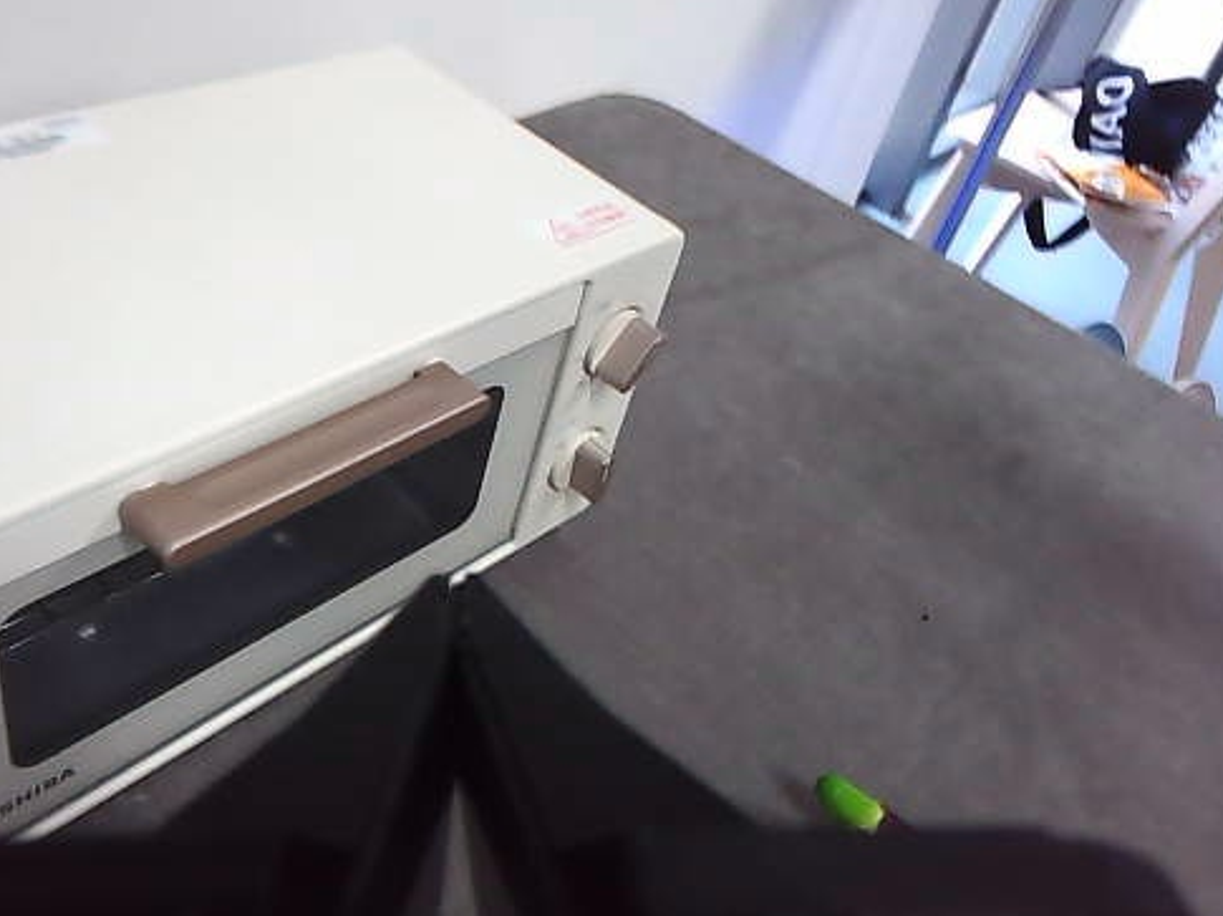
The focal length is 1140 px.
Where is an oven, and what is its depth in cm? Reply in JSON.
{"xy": [155, 319], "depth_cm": 40.2}
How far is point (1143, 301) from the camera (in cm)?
179.4
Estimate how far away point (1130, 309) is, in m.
1.805
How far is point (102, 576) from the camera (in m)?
0.374
